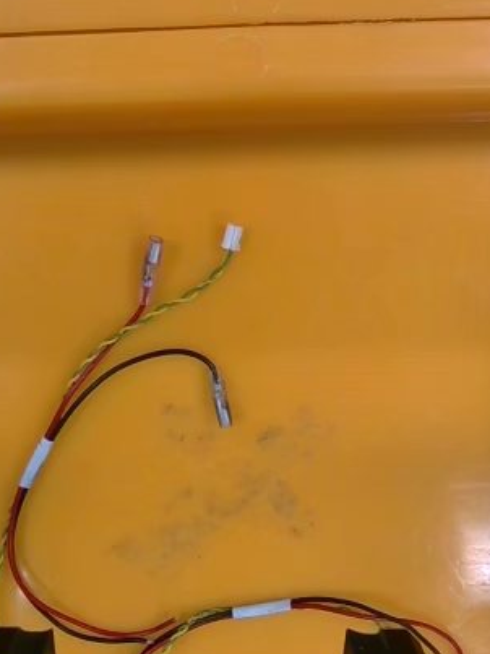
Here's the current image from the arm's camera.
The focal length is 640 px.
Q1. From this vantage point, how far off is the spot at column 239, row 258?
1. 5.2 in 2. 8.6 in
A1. 2

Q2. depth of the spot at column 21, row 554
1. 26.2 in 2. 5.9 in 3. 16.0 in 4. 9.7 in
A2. 4

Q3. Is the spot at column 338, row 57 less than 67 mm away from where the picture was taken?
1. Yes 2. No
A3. 2

